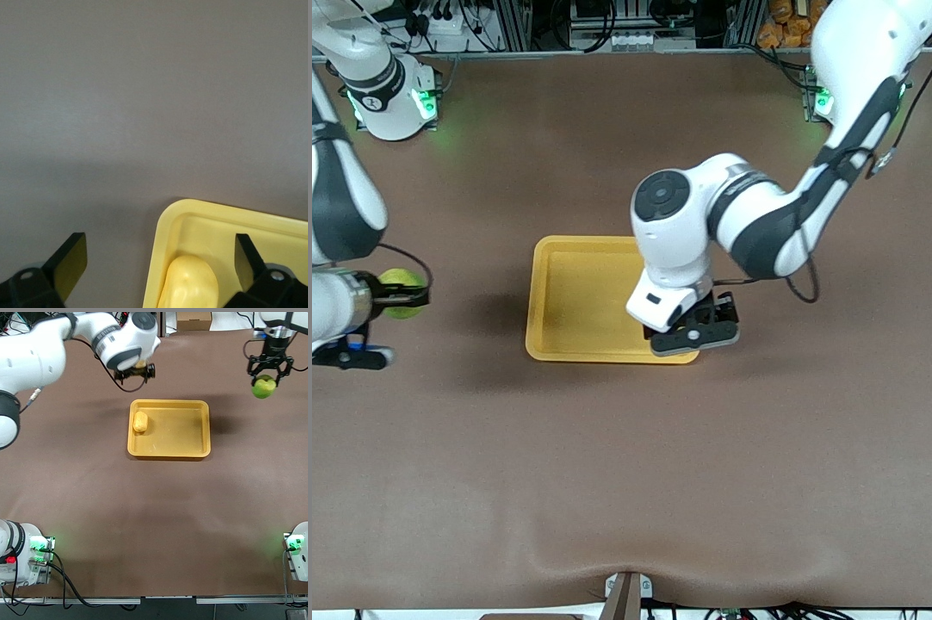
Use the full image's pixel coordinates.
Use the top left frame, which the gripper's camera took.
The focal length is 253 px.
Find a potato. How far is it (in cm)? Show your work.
Pixel: (189, 283)
Edges: (165, 281), (217, 281)
Size in pixels = 217 - 165 = 52 px
True size ≈ 5.8 cm
Depth = focal length × true size / size in pixels = 253 × 5.8 / 52 = 28.2 cm
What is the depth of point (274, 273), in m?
0.107
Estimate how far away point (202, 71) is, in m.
0.308
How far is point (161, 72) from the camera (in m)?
0.317
